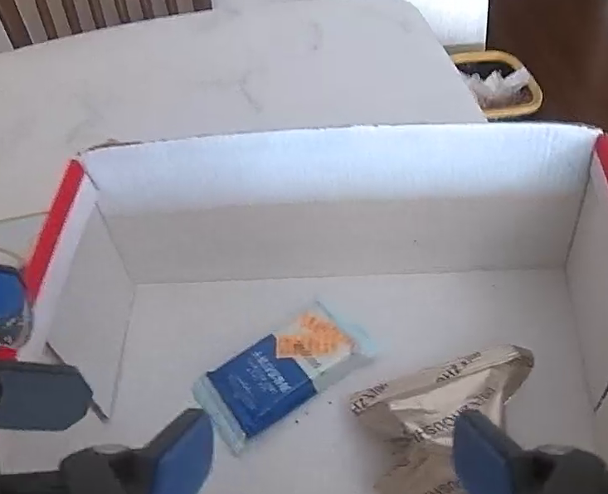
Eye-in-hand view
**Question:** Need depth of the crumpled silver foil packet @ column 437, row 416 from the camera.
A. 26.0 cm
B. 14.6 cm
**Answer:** A

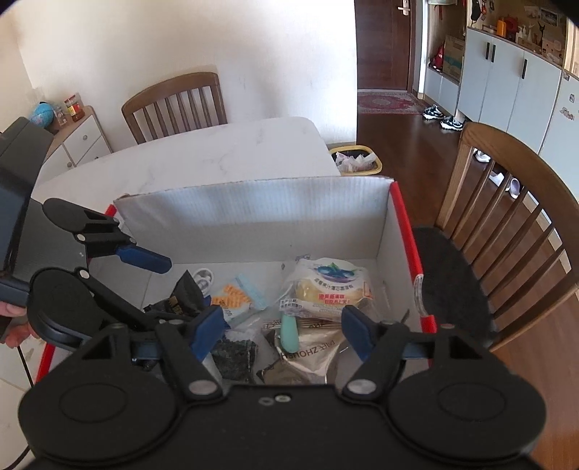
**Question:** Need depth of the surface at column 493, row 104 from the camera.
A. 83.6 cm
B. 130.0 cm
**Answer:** B

